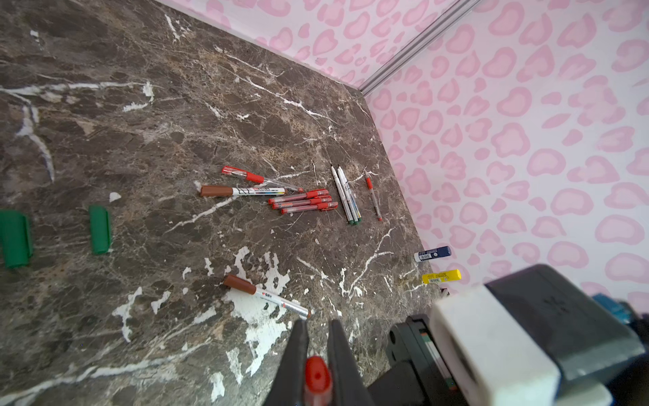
- point x=329, y=43 distance to camera: 23.7 inches.
- distance from camera to point x=86, y=156: 9.0 inches.
- point x=210, y=150 depth: 12.8 inches.
- estimated depth of point x=560, y=122: 22.3 inches.
- depth reading for point x=470, y=93: 26.3 inches.
- point x=465, y=305 camera distance: 3.3 inches.
- point x=335, y=361 range from camera: 2.7 inches.
- estimated 3D distance, point x=335, y=361 to point x=210, y=150: 12.7 inches.
